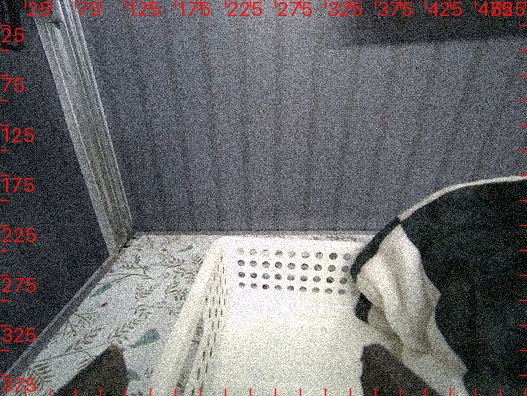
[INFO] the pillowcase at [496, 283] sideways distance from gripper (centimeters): right 15.7
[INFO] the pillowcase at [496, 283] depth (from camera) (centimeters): 14.9
